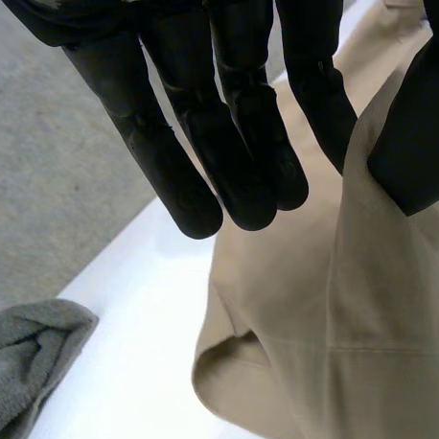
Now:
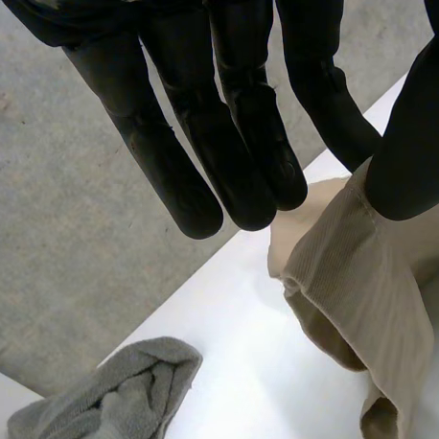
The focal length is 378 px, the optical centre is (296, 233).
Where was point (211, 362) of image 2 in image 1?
[107, 324]
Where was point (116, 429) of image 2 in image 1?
out of view
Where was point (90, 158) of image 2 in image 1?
out of view
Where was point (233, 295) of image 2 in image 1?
[142, 251]
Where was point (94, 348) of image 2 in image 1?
out of view
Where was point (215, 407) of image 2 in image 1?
[96, 372]
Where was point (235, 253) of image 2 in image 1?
[155, 210]
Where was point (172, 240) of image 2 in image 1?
[83, 200]
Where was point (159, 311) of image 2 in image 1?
[74, 281]
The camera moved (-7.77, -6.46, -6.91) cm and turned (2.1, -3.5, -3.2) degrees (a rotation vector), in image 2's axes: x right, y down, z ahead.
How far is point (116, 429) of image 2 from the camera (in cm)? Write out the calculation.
Same point in image 1: out of view, so can't triangulate
Depth ≈ 39.4 cm
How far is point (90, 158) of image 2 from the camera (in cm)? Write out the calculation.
Same point in image 1: out of view, so can't triangulate
Depth ≈ 62.8 cm
